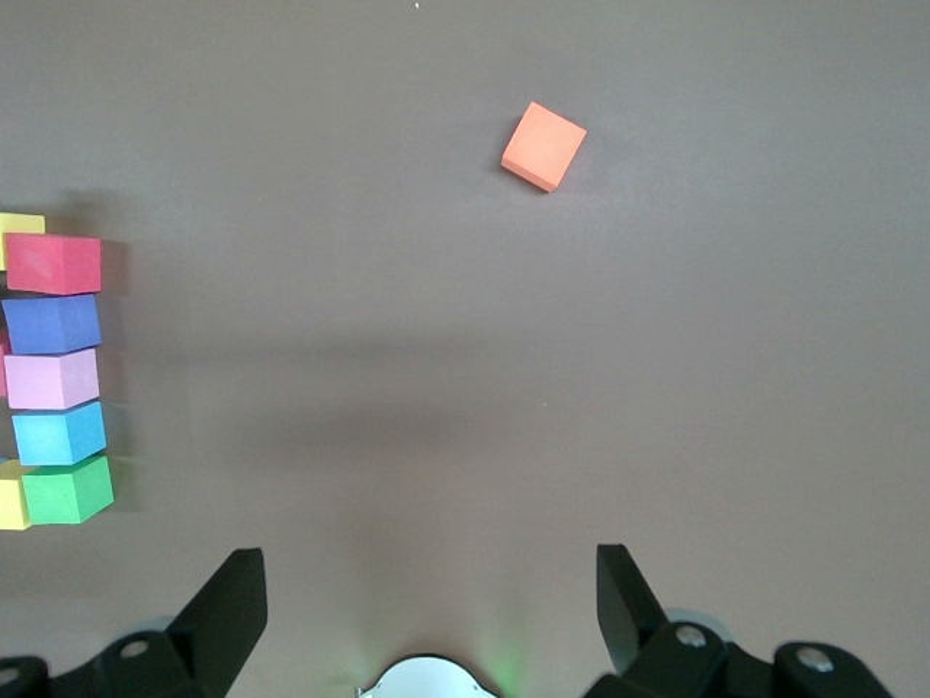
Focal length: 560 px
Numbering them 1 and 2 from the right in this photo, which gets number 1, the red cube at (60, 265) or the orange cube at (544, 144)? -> The orange cube
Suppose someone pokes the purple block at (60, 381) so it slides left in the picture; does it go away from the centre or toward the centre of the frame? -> Away from the centre
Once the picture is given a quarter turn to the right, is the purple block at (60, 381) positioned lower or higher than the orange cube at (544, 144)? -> Higher
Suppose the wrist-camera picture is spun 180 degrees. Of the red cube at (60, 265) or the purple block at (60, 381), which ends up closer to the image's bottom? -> The red cube
